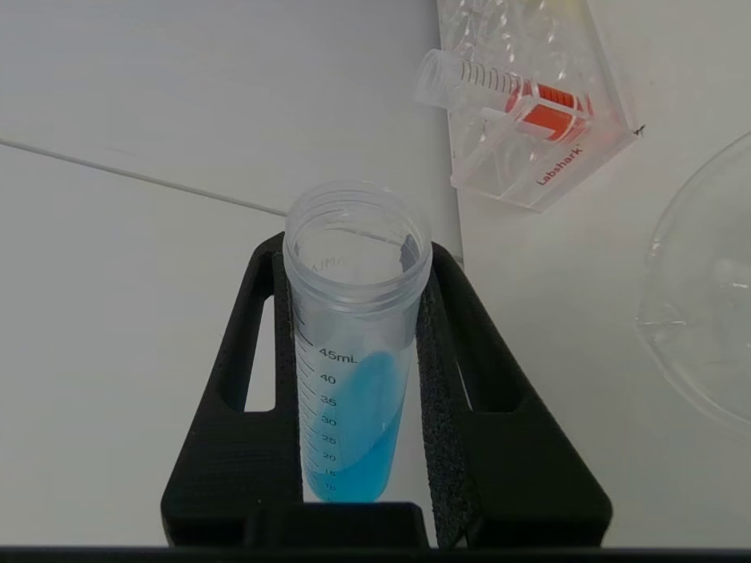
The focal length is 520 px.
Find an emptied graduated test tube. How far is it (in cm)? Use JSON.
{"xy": [455, 80], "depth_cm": 29.4}
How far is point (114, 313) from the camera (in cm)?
35.3
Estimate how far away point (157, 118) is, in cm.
44.2
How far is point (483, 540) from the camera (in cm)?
6.5
